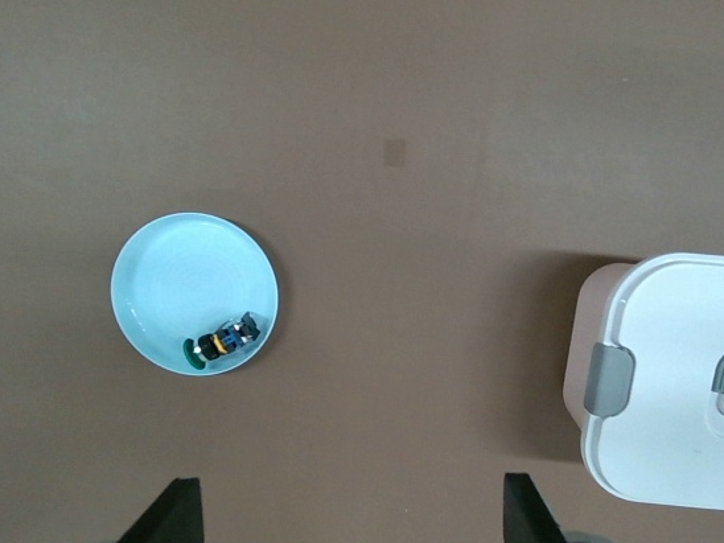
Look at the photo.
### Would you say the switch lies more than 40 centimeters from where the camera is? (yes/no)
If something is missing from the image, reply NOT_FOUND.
NOT_FOUND

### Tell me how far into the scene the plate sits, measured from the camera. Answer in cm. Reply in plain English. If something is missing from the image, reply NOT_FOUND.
It's 58.9 centimeters away.

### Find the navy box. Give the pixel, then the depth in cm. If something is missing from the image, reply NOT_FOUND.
NOT_FOUND

